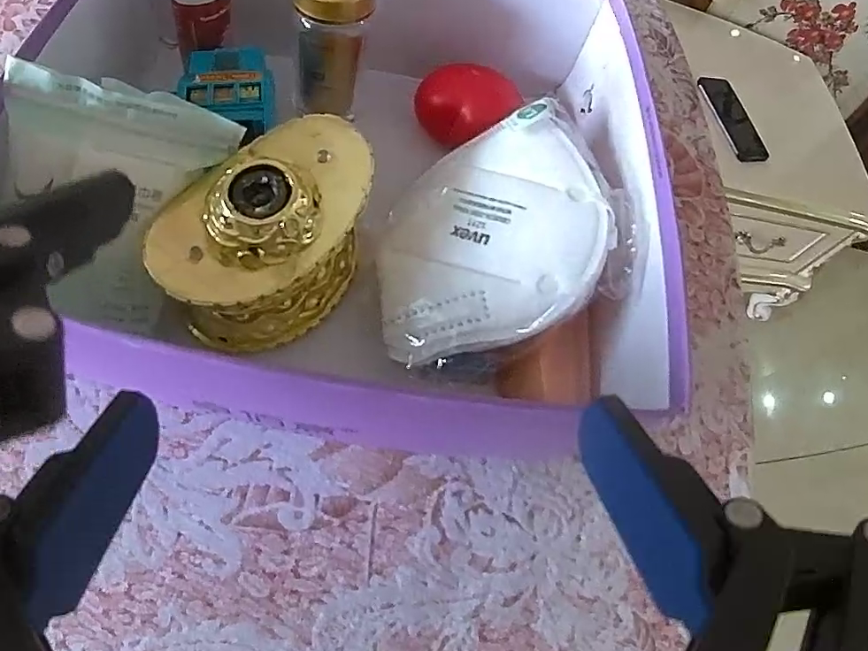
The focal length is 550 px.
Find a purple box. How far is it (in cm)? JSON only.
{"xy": [272, 380], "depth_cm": 15.8}
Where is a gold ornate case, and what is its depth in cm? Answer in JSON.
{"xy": [263, 238], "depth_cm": 21.2}
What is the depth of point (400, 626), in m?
0.21
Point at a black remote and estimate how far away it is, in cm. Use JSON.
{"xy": [732, 118], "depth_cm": 73.3}
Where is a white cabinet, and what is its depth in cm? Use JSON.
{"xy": [794, 194], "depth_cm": 69.3}
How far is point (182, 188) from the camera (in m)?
0.23
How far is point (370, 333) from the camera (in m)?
0.28
